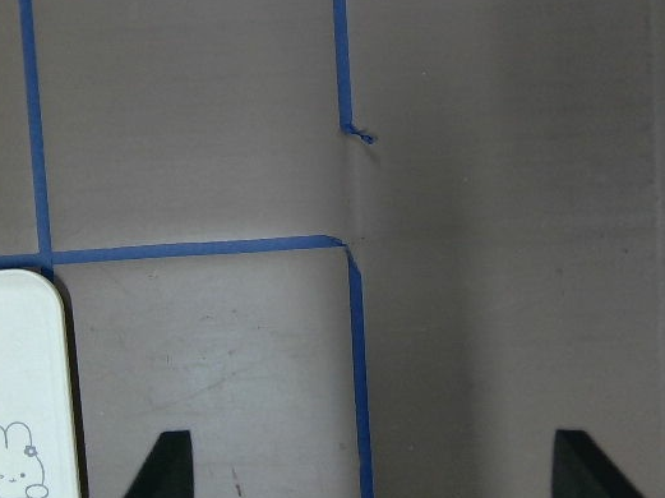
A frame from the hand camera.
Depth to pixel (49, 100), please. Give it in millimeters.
449 mm

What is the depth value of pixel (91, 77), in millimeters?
448 mm

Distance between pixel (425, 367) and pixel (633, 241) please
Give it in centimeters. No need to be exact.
19 cm

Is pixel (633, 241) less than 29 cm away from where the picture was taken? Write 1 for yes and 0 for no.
0

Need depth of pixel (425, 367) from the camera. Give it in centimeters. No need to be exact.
47 cm

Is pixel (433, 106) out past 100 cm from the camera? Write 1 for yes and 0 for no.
0

